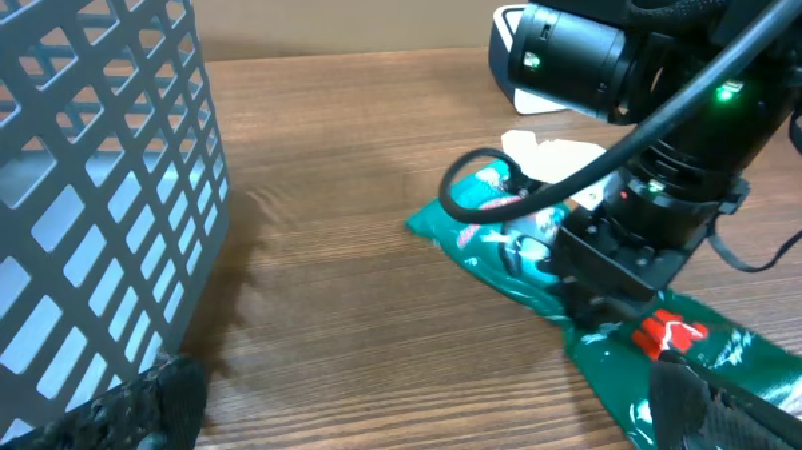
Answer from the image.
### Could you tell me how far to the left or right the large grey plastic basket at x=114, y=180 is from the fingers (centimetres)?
14.1 cm to the left

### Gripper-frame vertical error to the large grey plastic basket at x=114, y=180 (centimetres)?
0.4 cm up

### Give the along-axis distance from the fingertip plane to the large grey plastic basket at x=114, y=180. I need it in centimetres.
11.1 cm

